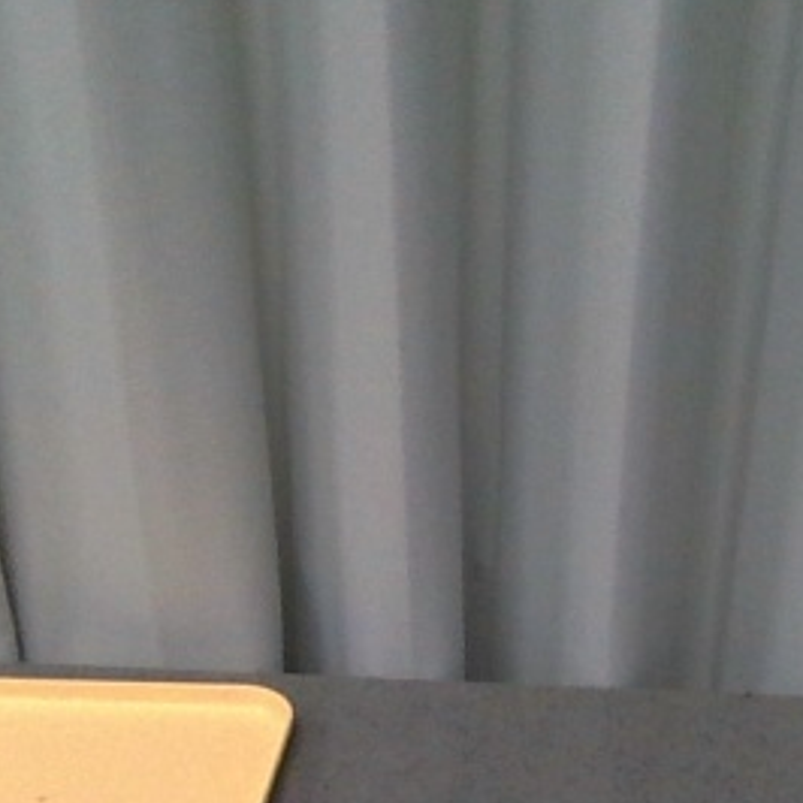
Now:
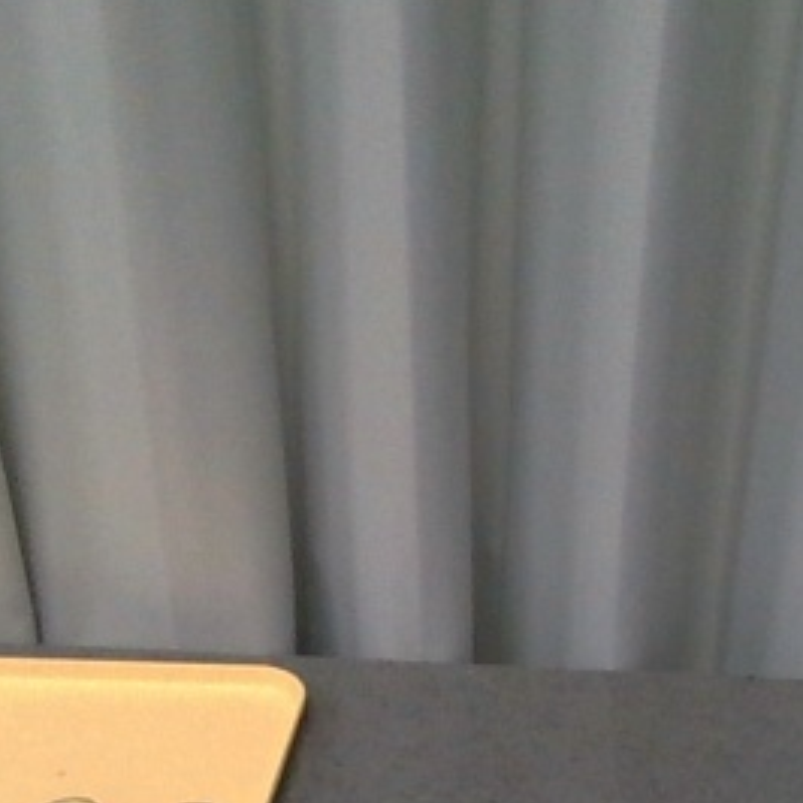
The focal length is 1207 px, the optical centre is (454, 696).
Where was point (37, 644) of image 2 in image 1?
[19, 663]
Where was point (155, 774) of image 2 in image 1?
[138, 799]
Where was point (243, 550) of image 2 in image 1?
[228, 567]
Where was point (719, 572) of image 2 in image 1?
[715, 586]
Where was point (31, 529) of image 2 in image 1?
[12, 545]
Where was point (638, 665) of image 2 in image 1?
[633, 682]
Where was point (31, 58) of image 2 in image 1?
[7, 64]
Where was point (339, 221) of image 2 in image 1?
[325, 231]
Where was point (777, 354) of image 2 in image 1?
[774, 365]
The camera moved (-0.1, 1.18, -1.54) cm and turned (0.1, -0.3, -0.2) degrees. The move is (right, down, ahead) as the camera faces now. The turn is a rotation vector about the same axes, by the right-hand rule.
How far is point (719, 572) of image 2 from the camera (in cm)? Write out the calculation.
In image 1: (715, 586)
Lens distortion: small
Without the rotation = (715, 586) rotated by (-0.1, 0.3, 0.2) degrees = (722, 589)
Shift in y = 589 − 572 = 17 px
Pixels from centre = 589 − 696 = -107 px
Depth = (focal length × move down − pixels from centre × move ahead) ÷ shift = (1207 × 1.18 − (-107) × (-1.54)) ÷ 17 = (1424.26 − 164.78) ÷ 17 = 1259.48 ÷ 17 = 74.1 cm
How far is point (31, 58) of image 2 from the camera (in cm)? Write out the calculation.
In image 1: (7, 64)
Lens distortion: too large to triangulate
Estimated depth ≈ 58.2 cm
